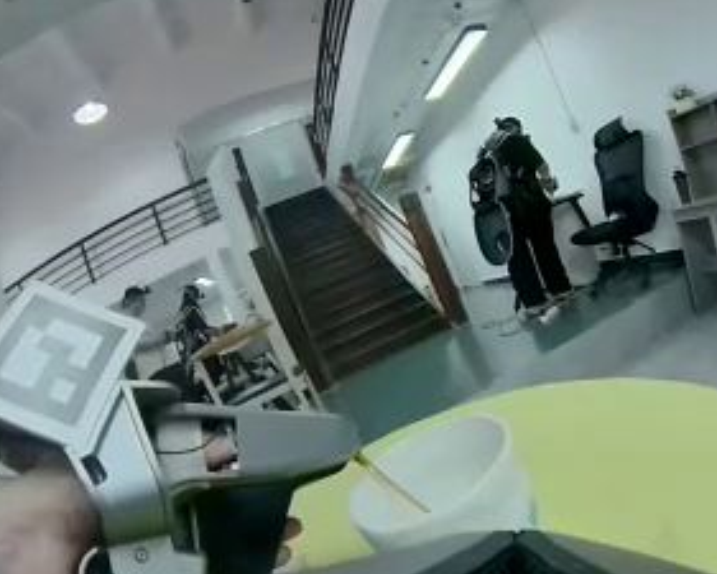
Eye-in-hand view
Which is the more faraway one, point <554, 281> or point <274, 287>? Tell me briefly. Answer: Out of point <554, 281> and point <274, 287>, the one further from the camera is point <274, 287>.
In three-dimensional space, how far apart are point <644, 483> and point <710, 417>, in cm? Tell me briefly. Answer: A straight line from point <644, 483> to point <710, 417> would be 9 cm long.
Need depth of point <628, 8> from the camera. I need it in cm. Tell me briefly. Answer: Along the camera's viewing axis, point <628, 8> is 195 cm out.
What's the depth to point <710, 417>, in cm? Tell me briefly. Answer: From where the picture was taken, point <710, 417> is about 22 cm away.
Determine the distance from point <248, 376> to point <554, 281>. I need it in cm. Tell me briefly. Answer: The distance separating point <248, 376> and point <554, 281> is roughly 246 cm.
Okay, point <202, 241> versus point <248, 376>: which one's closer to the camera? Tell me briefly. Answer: Between point <202, 241> and point <248, 376>, the one closer to the camera is point <248, 376>.
